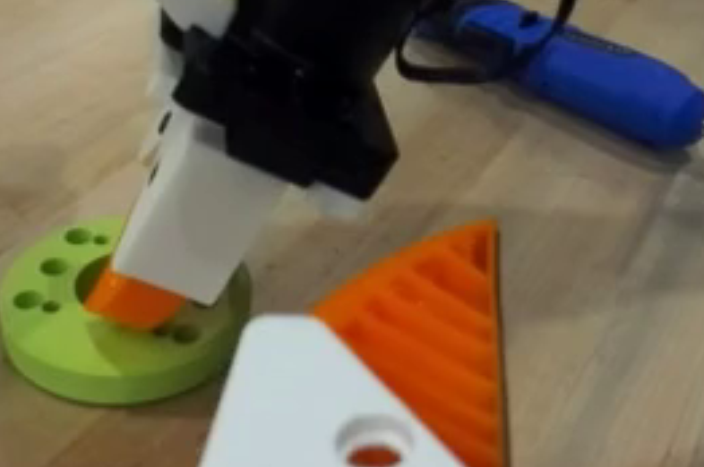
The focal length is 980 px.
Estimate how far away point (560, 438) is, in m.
0.370
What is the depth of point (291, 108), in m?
0.271
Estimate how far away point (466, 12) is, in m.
0.610
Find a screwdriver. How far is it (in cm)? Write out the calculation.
Location: (576, 79)
Edges: (567, 111), (600, 37)
Span in pixels = √((600 - 567)² + (111 - 37)²) = 81 px
Actual span ≈ 4.7 cm
Depth = focal length · actual span / span in pixels = 980 · 4.7 / 81 = 56.9 cm
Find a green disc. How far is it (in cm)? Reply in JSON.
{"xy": [92, 358], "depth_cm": 34.0}
